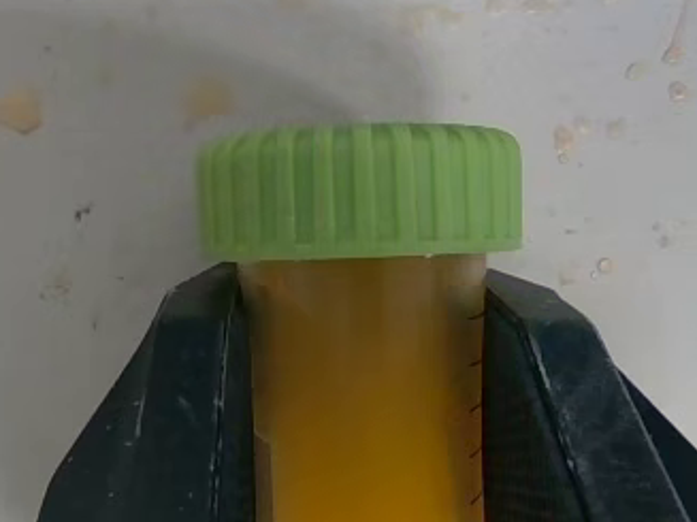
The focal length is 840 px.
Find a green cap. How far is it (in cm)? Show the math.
Position in the image: (316, 190)
Opposite edges: (199, 197), (520, 185)
Span in pixels = √((520 − 199)² + (197 − 185)²) = 321 px
Real span ≈ 3.3 cm
Distance = focal length × real span ÷ span in pixels = 840 × 3.3 ÷ 321 = 8.6 cm
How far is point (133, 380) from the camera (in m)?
0.074
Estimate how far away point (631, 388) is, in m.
0.074
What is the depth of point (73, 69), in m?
0.107
